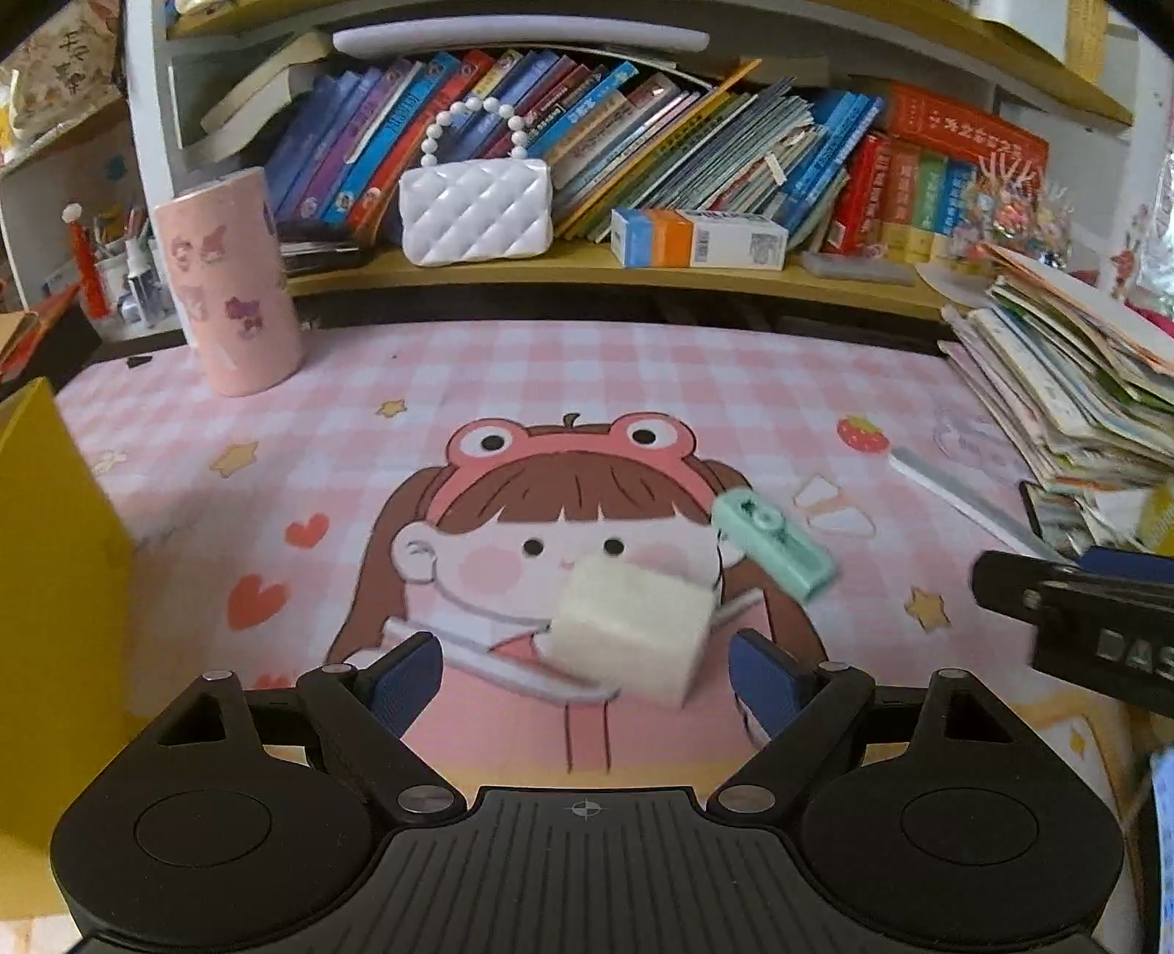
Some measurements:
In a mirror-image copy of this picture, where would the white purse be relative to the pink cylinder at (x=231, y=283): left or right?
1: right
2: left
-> 2: left
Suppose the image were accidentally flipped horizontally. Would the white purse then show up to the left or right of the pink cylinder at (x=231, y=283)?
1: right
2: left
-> 2: left
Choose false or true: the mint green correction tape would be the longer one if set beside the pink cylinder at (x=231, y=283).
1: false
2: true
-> 1: false
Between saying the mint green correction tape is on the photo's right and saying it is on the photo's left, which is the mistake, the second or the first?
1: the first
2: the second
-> 2: the second
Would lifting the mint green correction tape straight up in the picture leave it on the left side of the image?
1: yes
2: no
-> 2: no
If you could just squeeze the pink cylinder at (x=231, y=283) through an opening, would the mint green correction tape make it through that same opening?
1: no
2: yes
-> 2: yes
